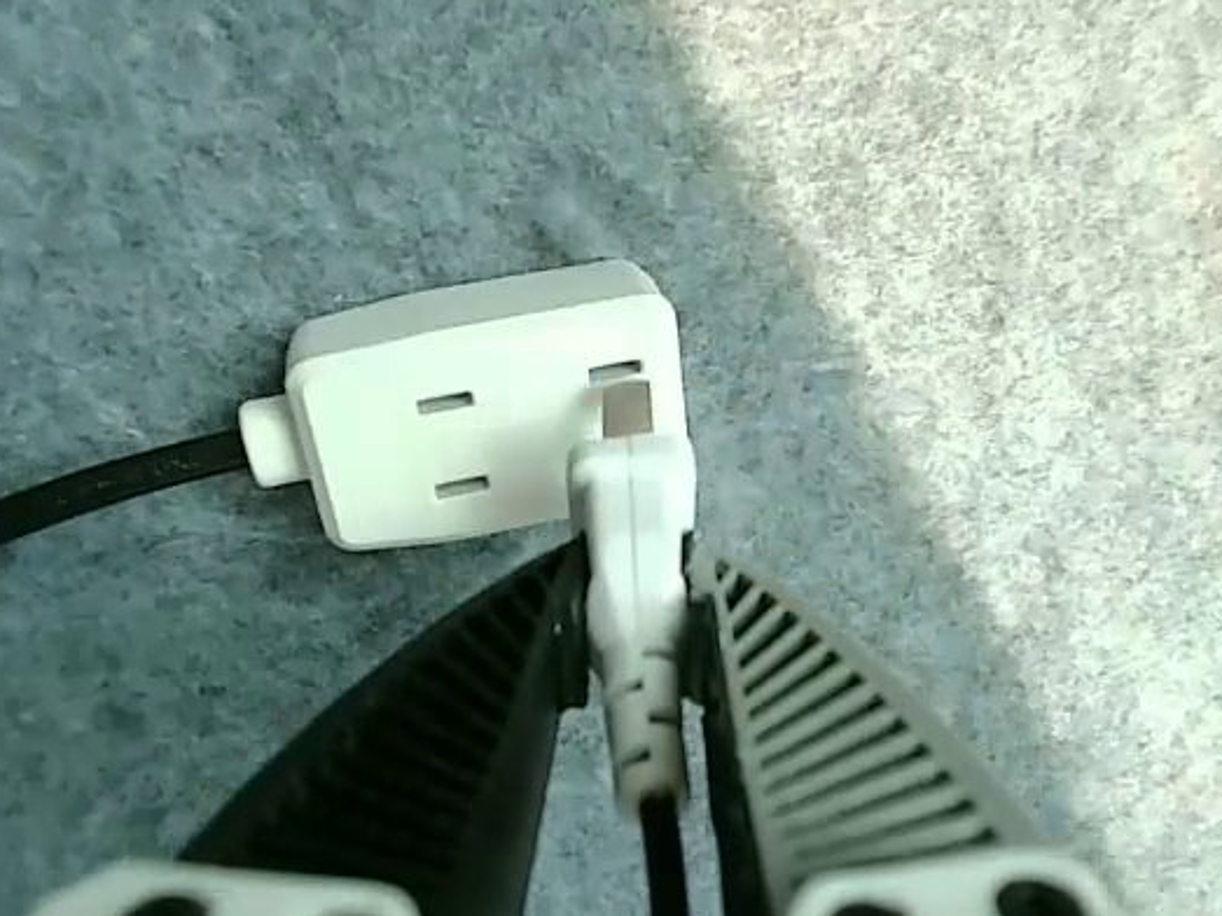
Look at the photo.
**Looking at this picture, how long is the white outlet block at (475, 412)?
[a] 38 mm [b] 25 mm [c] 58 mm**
c

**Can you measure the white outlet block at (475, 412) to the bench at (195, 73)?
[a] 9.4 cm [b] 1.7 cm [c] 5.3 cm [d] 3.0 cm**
c

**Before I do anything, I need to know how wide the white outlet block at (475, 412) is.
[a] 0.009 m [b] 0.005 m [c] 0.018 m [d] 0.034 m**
d

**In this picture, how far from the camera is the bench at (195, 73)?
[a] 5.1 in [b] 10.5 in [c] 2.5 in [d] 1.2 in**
a

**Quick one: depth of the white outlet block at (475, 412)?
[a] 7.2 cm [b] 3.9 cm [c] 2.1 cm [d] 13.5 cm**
d

